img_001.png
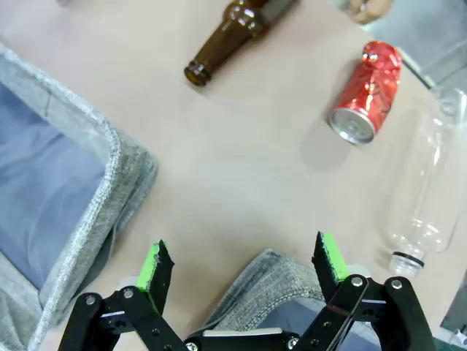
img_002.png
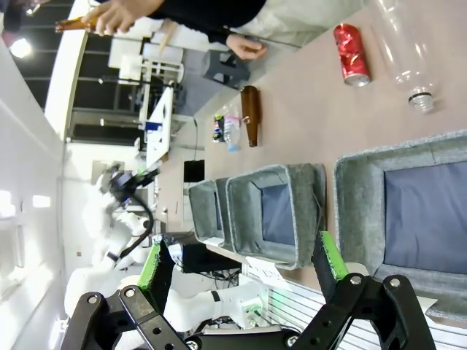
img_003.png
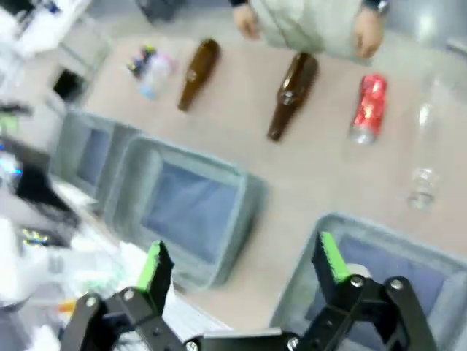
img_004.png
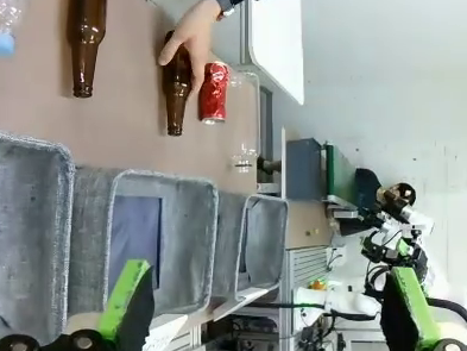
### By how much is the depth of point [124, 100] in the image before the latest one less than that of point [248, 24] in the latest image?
526 mm

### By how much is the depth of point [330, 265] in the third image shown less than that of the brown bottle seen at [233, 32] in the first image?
126 mm

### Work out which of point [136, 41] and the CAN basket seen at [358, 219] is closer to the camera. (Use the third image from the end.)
The CAN basket seen at [358, 219]

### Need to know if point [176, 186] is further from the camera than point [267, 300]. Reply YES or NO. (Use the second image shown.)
YES

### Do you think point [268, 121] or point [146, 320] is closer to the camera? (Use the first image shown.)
Point [146, 320]

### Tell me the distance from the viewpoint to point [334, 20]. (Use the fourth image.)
2575 mm

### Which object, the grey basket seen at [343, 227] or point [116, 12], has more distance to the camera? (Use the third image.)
Point [116, 12]

